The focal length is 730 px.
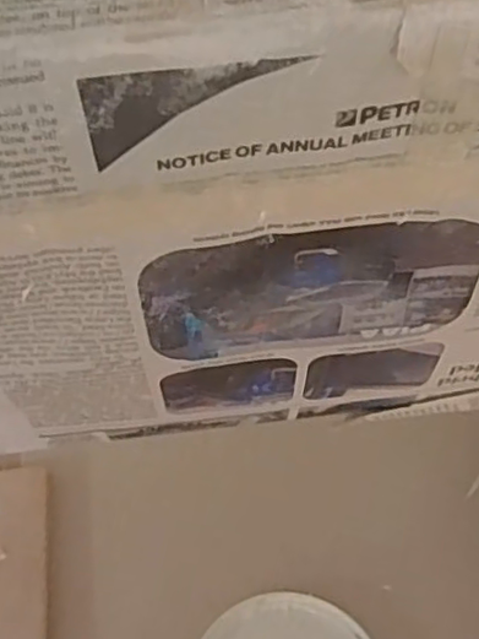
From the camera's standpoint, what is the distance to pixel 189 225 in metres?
0.220

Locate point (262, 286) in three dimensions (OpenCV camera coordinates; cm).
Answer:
(0.8, -1.1, 25.1)

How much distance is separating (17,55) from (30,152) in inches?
1.04

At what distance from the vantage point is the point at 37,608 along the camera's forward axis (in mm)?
647

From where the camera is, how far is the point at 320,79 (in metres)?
0.182

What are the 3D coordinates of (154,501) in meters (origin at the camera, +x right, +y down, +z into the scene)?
(-0.083, 0.177, 0.701)

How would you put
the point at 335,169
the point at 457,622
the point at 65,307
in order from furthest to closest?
the point at 457,622 → the point at 65,307 → the point at 335,169

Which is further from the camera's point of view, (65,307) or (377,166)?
(65,307)

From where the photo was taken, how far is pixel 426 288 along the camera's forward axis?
261 millimetres

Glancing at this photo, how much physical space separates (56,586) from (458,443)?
16.67 inches

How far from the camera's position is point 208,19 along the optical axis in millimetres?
170

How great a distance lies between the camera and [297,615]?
0.653m

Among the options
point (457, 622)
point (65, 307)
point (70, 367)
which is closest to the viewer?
point (65, 307)

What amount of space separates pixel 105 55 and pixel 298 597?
1.946ft

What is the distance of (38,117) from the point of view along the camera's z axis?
7.11 inches

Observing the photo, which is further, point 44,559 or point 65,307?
point 44,559

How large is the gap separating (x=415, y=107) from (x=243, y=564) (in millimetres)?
560

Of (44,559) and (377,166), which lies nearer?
(377,166)

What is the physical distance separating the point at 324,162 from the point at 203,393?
13.3 centimetres

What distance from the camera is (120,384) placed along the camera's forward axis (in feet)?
0.949

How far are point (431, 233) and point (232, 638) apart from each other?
0.514 meters

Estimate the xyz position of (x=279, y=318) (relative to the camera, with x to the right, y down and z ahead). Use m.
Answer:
(0.014, 0.000, 0.264)

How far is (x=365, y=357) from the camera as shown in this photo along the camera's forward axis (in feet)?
0.982
